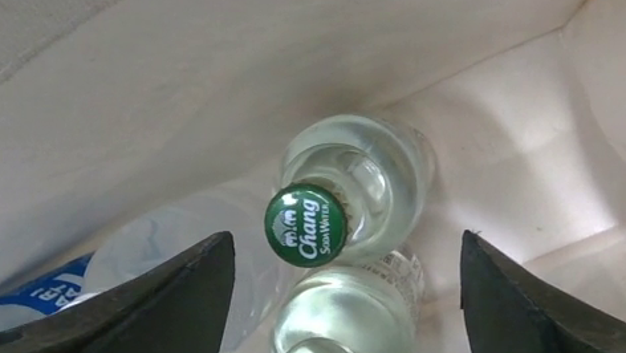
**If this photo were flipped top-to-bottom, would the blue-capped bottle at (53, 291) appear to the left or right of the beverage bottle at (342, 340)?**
left

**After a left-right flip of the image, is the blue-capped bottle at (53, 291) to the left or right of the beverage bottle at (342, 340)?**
right

